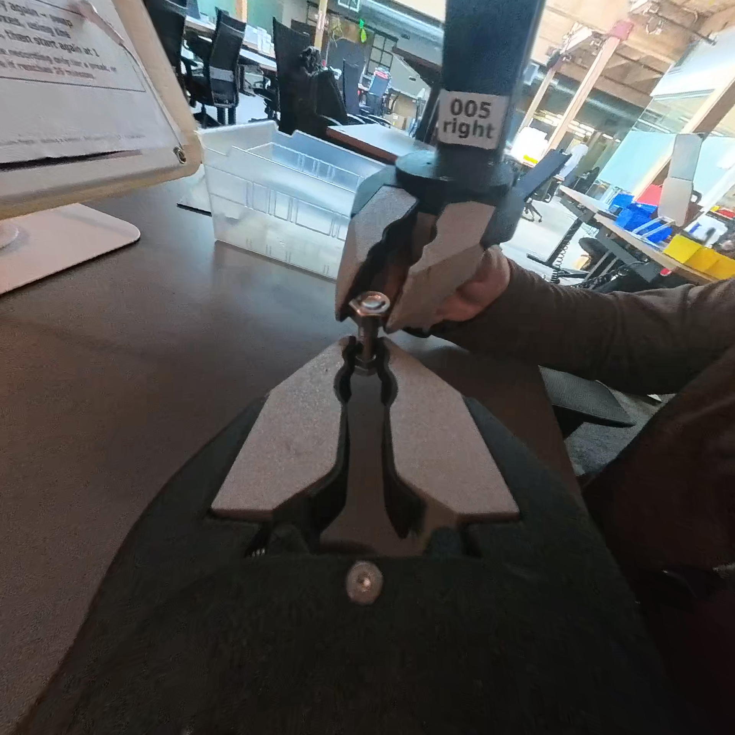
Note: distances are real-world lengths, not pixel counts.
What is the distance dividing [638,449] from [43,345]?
1.702 feet

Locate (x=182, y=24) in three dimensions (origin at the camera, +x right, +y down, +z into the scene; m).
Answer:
(-1.187, -2.206, 1.982)

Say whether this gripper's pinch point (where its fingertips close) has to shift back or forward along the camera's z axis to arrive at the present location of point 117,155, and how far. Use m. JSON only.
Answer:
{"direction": "forward", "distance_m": 0.066}

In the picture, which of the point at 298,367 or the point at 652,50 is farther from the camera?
the point at 652,50

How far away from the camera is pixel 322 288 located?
355 millimetres

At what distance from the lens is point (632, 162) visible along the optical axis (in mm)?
4660

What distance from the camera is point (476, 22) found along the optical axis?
149 millimetres

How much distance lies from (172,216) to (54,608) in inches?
15.12

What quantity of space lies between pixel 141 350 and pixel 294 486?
0.212 metres

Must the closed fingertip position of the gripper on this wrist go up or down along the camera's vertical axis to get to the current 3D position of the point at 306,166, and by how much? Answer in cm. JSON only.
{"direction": "up", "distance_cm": 28.7}

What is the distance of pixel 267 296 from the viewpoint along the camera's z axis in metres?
0.311

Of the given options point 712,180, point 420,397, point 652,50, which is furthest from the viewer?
point 652,50

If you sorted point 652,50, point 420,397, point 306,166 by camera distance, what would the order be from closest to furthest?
point 420,397, point 306,166, point 652,50

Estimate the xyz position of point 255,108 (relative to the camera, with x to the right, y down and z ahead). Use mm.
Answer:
(-1525, -3521, 4186)

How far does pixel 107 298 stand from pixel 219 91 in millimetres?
3926

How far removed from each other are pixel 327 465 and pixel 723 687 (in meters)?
0.366

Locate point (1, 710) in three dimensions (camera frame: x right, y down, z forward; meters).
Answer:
(-0.120, 0.113, 0.101)

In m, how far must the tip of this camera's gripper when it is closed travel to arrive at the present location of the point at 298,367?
0.118

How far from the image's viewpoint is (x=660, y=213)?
2000 millimetres

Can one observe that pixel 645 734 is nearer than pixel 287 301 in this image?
Yes

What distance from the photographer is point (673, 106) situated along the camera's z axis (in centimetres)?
462.5

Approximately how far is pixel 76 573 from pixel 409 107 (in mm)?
6257

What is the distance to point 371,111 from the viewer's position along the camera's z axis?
4.676 m

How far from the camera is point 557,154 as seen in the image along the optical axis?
6.504 ft

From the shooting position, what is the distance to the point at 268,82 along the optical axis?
4045 millimetres

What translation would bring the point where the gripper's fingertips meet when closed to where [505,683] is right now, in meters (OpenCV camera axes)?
(0.018, 0.056, -0.112)

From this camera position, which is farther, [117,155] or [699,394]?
[699,394]
